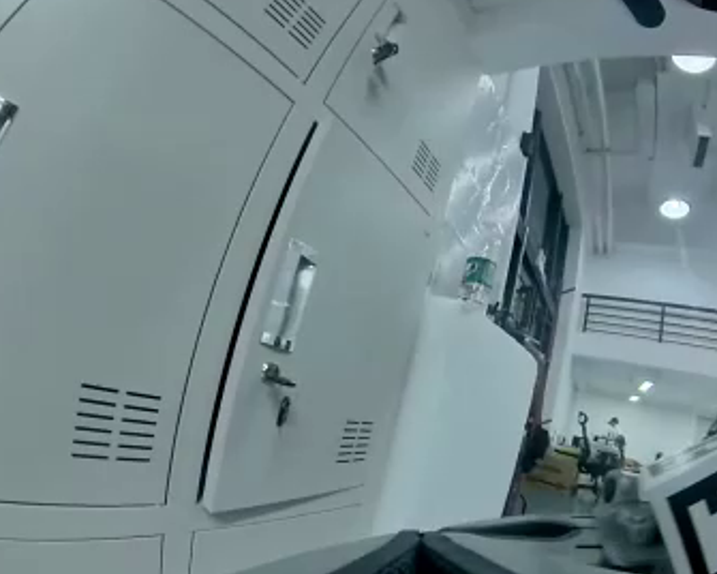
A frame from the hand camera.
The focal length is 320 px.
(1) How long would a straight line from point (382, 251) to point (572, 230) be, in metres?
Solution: 5.691 m.
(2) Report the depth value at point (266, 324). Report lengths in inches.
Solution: 12.2 in.
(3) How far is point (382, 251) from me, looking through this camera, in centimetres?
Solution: 45.2 cm.
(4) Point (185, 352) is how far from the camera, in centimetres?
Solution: 27.2 cm.
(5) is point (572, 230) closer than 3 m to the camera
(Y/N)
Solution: N.
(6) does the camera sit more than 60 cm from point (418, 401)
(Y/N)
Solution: N.
